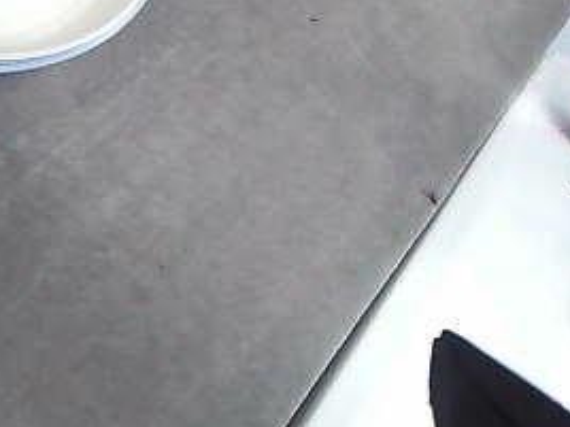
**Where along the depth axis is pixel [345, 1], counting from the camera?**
It's 0.503 meters away.

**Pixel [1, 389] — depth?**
Estimated at 0.350 meters.

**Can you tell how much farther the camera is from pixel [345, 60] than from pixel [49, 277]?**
About 0.116 meters.

